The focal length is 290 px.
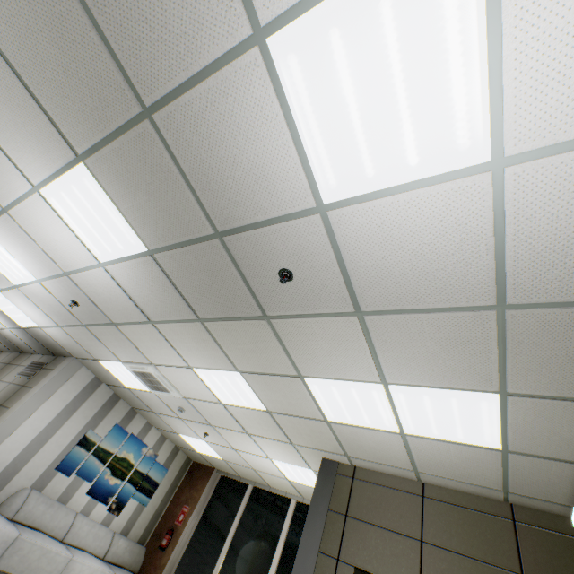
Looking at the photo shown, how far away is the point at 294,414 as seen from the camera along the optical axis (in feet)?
14.0

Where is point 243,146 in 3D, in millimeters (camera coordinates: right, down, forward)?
(-293, -945, 1932)

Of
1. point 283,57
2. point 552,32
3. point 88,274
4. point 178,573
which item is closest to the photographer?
point 552,32

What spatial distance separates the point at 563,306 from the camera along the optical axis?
6.02 feet

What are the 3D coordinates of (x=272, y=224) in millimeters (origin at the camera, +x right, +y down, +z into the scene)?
(-117, -492, 2264)

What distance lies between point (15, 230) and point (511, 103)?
5.31 metres

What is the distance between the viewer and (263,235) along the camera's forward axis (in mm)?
2348

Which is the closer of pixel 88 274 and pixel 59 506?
pixel 88 274

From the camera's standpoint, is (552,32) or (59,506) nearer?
(552,32)

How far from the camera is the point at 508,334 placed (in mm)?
2092

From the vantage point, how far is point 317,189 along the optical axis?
1.95m

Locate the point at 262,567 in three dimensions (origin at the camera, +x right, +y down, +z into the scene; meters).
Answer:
(-0.55, 6.28, 6.43)

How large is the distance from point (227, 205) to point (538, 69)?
75.0 inches

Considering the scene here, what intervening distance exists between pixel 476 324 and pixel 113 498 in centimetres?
901

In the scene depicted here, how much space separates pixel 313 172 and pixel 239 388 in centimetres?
355

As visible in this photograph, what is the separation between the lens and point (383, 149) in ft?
5.37

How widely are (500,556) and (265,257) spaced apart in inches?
170

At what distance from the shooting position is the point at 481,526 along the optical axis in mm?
3531

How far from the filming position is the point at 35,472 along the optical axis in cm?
589

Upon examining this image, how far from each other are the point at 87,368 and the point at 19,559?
3336 millimetres

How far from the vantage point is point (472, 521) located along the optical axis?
3.60 metres

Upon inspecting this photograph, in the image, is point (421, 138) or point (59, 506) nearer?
point (421, 138)

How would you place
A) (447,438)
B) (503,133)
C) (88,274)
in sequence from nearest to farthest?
(503,133)
(447,438)
(88,274)
